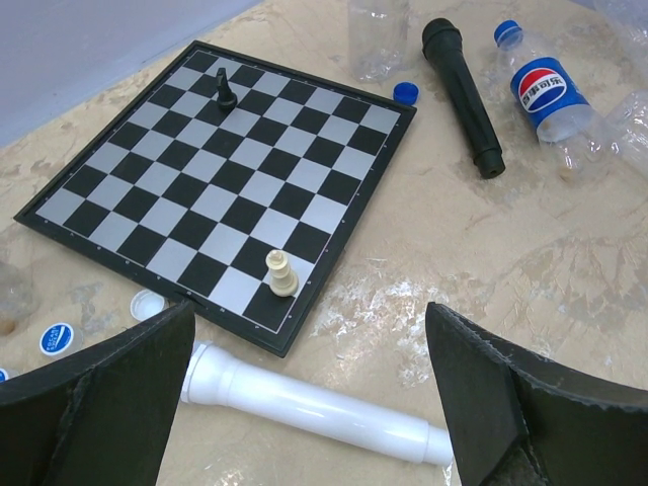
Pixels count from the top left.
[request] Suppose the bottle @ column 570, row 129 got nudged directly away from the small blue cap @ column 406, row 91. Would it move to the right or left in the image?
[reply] right
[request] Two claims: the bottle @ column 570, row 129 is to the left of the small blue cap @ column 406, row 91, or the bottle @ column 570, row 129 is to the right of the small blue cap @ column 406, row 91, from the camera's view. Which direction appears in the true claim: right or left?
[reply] right
